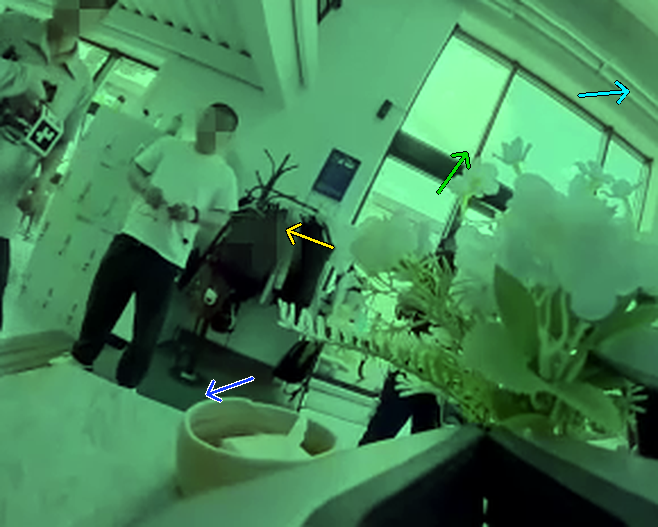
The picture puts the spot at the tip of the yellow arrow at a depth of 2.90 metres.
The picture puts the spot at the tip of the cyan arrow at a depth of 2.96 metres.
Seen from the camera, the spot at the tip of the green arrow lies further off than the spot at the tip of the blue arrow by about 1.03 metres.
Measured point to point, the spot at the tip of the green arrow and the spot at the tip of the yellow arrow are 2.17 metres apart.
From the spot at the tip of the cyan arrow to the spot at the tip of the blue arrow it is 5.56 metres.
